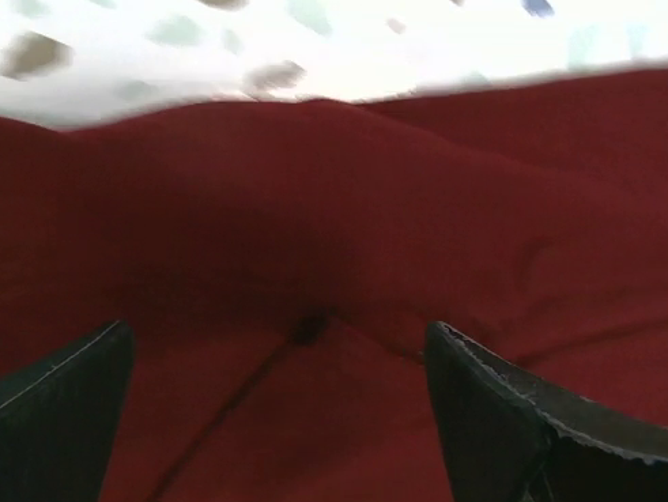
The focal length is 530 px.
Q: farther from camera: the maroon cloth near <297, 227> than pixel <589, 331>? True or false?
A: False.
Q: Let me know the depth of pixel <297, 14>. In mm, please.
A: 180 mm.
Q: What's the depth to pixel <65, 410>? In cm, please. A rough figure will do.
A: 10 cm.
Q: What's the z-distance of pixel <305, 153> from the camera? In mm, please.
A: 172 mm.
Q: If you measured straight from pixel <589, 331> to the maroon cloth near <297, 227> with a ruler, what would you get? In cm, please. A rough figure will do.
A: 15 cm.
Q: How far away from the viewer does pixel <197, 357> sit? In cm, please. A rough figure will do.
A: 19 cm.
